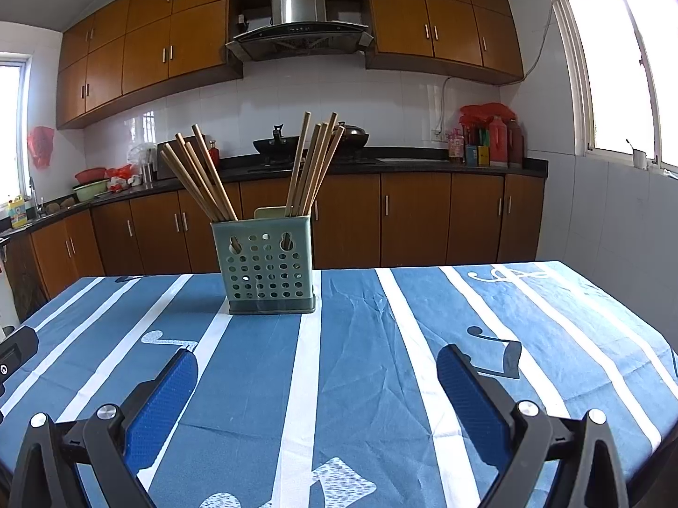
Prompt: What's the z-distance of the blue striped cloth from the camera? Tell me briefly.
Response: Estimated at 8.3 inches.

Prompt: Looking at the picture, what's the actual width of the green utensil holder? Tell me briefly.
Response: That'd be about 5.1 inches.

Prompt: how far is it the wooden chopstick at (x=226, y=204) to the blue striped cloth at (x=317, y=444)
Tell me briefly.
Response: 11.3 inches or so.

